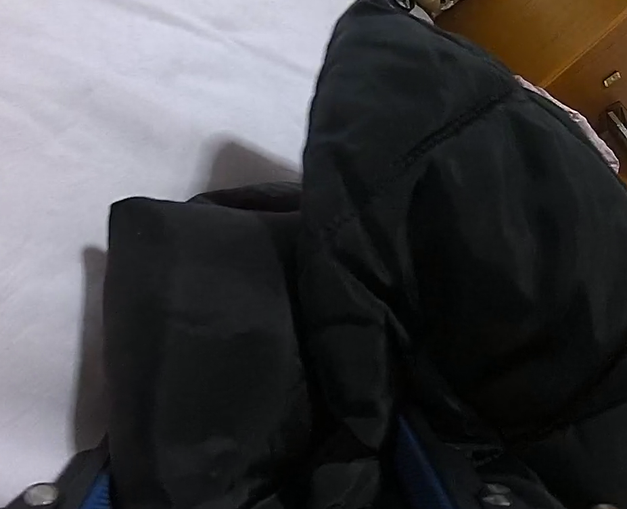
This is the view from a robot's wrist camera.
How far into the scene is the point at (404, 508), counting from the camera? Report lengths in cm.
Approximately 8.2 centimetres.
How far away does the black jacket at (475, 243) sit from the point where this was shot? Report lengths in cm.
8.0 centimetres from the camera.
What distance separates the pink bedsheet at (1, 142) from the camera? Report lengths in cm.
I'd say 9.7 centimetres.
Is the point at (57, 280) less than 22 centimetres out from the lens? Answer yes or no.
Yes
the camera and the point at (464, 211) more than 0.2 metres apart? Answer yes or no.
No
